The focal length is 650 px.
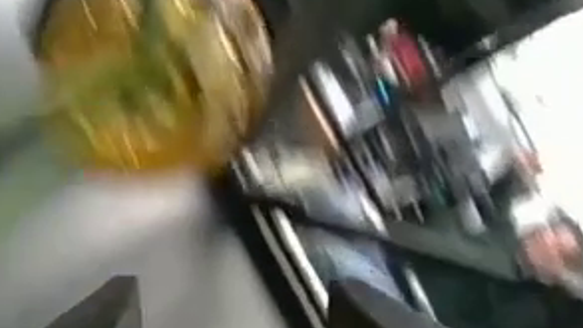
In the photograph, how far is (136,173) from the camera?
0.153m

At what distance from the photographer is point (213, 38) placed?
156 millimetres

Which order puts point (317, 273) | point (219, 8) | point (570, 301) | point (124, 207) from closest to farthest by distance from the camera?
point (219, 8), point (124, 207), point (570, 301), point (317, 273)

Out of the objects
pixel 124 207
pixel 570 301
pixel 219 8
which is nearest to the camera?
pixel 219 8

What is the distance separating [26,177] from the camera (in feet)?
1.042

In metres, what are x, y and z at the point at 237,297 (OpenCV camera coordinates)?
(-0.044, 0.107, 0.512)

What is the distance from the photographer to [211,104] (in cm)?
15.7

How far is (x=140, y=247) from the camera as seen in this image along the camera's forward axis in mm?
397

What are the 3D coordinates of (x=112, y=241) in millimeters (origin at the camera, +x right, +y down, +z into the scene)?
(-106, 46, 369)

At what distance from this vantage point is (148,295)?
375 millimetres

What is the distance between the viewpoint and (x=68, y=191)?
34.9cm

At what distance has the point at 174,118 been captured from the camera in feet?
0.502

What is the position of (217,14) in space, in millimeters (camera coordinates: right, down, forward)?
(-18, -36, 158)

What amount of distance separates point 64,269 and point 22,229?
0.101ft

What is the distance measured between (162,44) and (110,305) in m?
0.079

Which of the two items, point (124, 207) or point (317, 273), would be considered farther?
point (317, 273)

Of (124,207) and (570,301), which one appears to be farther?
(570,301)

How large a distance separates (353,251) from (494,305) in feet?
0.426

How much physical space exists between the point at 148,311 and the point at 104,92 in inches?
9.63

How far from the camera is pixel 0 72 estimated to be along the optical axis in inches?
13.63

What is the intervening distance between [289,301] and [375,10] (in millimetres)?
473

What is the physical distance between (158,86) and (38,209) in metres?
0.193

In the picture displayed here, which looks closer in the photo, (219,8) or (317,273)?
(219,8)
